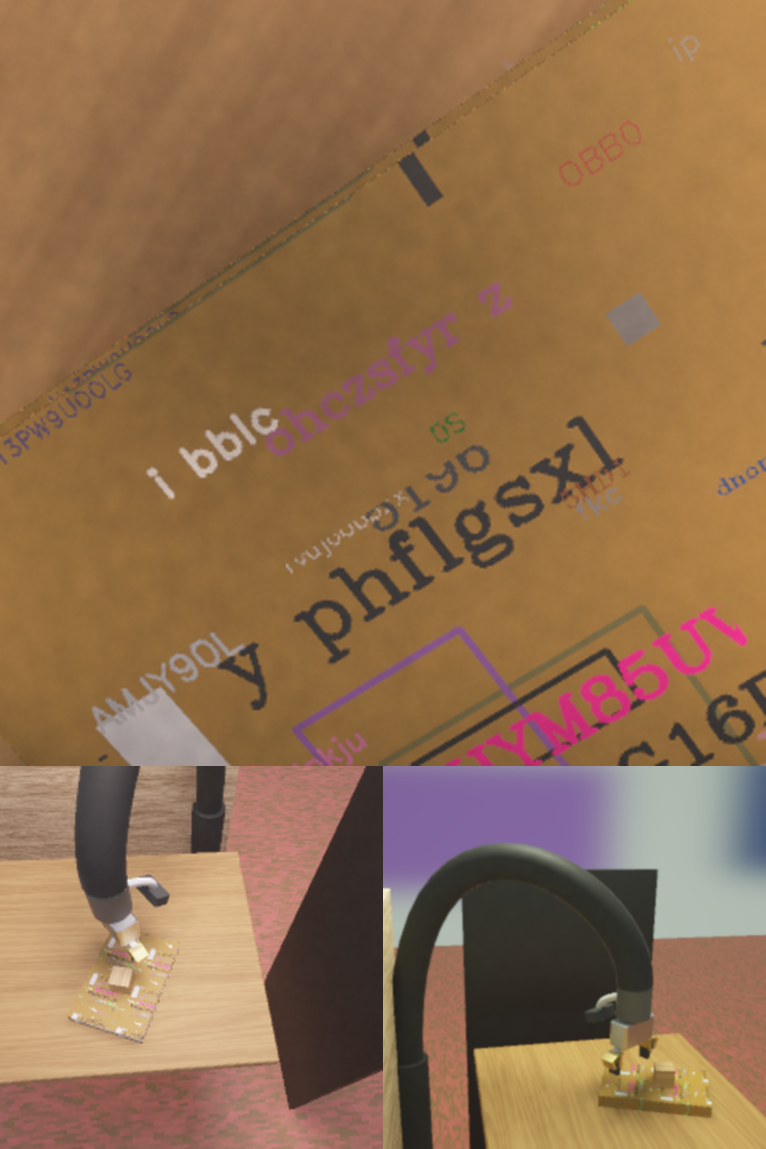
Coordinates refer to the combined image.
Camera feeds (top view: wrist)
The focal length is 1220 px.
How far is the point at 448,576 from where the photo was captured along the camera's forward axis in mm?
131

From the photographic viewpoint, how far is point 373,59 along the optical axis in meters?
0.138

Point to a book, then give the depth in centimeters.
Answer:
(695,480), 12.5 centimeters

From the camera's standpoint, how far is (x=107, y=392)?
12.8 centimetres

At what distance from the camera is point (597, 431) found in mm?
125

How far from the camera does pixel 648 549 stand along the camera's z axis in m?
0.128

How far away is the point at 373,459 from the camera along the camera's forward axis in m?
0.128

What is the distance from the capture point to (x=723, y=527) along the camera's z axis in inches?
4.98

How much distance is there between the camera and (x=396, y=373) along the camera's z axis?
12.5 centimetres
